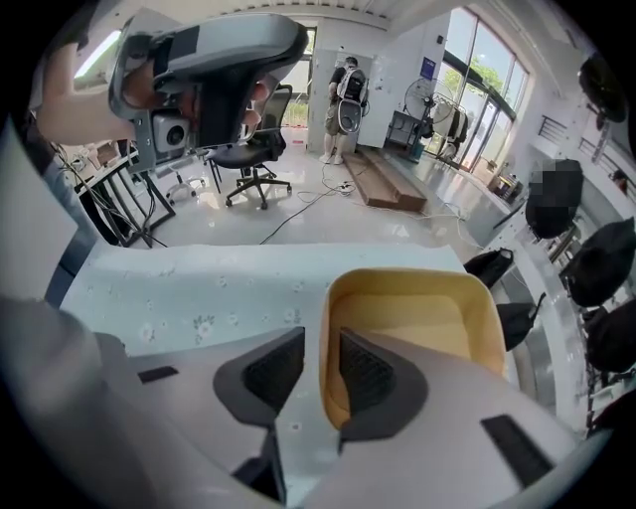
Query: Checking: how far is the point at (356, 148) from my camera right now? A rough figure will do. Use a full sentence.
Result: The z-distance from the camera to the point at (356, 148) is 2.3 metres.
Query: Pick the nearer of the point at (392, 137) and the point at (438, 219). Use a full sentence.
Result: Of the point at (392, 137) and the point at (438, 219), nearest the camera position is the point at (438, 219).
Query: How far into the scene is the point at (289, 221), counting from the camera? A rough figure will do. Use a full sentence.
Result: The point at (289, 221) lies at roughly 1.2 metres from the camera.
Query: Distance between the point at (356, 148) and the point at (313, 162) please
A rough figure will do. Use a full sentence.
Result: Taking depth into account, the point at (356, 148) and the point at (313, 162) are 0.9 metres apart.
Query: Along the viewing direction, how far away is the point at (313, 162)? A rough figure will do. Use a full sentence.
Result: Looking through the camera, the point at (313, 162) is about 2.1 metres away.
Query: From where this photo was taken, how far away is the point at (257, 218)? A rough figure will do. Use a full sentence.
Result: Along the camera's viewing axis, the point at (257, 218) is 1.2 metres out.
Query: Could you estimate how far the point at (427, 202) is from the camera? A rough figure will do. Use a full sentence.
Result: The point at (427, 202) is at a depth of 1.3 metres.
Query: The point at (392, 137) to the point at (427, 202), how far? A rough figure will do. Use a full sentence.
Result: distance from the point at (392, 137) to the point at (427, 202) is roughly 2.0 metres
